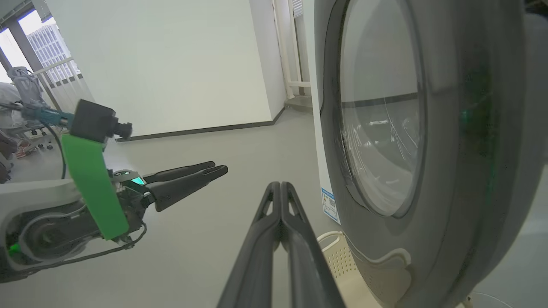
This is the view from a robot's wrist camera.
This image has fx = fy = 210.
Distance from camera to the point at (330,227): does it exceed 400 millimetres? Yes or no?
Yes
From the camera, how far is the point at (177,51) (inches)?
62.2 inches
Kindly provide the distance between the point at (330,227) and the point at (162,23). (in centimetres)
178.4 centimetres
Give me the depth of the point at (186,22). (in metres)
1.494 metres
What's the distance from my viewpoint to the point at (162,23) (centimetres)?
151.5 centimetres
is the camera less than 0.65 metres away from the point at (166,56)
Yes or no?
No
